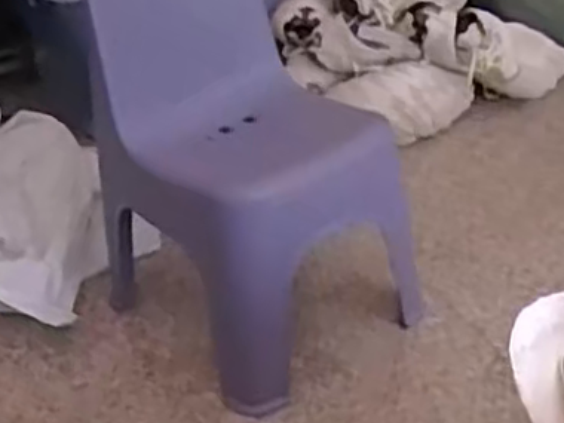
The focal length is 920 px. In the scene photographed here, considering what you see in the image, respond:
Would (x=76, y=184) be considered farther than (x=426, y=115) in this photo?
No

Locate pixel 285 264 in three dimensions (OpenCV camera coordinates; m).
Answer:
(0.005, 0.071, 1.231)

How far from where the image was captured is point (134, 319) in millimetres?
1421

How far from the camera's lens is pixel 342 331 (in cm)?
132.6

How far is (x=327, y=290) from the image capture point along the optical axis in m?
1.44

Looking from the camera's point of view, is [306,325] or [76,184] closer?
[306,325]

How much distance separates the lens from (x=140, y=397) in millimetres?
1250

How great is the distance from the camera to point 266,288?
4.002 ft

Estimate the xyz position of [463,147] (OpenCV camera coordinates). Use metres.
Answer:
(0.347, -0.122, 1.777)

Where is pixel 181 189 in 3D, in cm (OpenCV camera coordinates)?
(-13.3, -3.0, 122.0)

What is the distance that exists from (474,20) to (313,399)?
2.987 feet

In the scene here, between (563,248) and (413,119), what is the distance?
0.40 m

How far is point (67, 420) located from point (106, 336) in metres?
0.20

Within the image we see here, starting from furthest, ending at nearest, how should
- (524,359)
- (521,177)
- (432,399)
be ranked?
1. (521,177)
2. (432,399)
3. (524,359)

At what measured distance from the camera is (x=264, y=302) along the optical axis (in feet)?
4.01

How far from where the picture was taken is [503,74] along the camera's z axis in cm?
183.0

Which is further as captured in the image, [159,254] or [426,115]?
[426,115]

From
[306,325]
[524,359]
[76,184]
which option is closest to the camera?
[524,359]

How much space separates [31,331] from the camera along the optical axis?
133.7 cm

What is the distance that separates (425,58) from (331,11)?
8.39 inches

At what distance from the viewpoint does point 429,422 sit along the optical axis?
1.19 m

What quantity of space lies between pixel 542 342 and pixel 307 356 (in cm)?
49.2

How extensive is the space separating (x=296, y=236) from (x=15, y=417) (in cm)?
44.1
